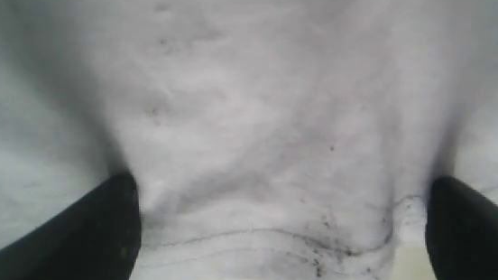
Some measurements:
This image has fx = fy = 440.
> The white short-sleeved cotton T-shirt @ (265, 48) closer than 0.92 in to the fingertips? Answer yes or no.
No
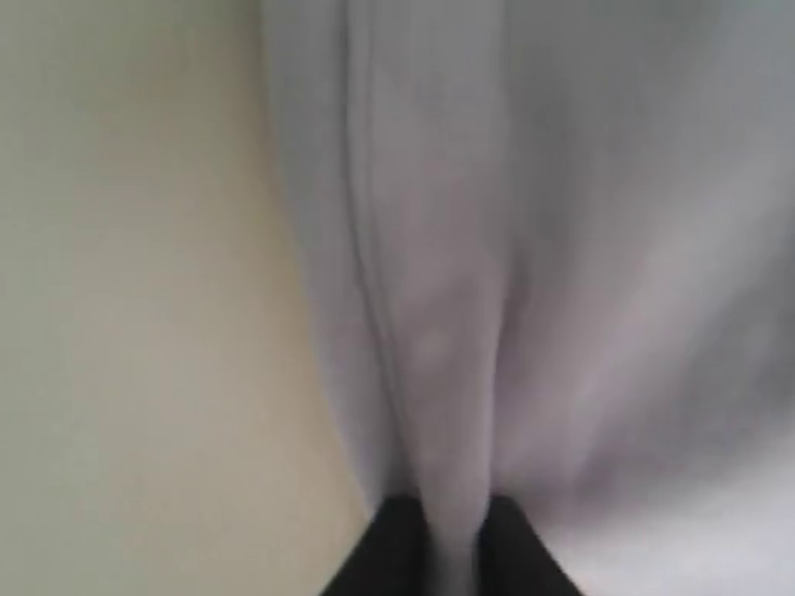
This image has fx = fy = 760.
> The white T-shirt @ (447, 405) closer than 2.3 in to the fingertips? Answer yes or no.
Yes
